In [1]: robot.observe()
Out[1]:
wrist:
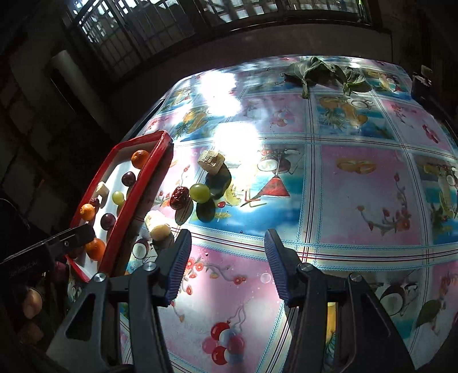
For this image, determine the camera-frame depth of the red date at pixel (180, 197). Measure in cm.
20.8
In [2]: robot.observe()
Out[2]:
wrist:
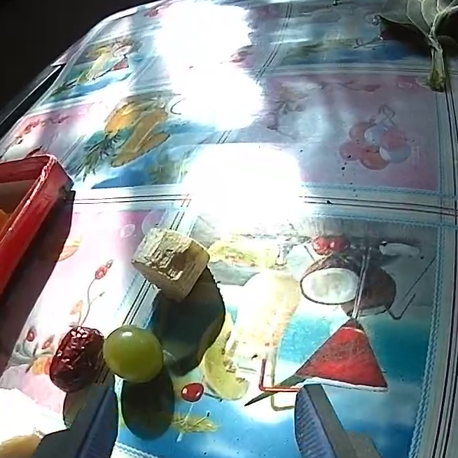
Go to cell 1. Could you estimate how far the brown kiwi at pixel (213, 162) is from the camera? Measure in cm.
21.1
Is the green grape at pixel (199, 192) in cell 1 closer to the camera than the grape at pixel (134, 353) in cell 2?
nope
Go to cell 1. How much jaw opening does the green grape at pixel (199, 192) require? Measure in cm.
2.3
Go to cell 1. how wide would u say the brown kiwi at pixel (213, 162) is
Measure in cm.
3.0
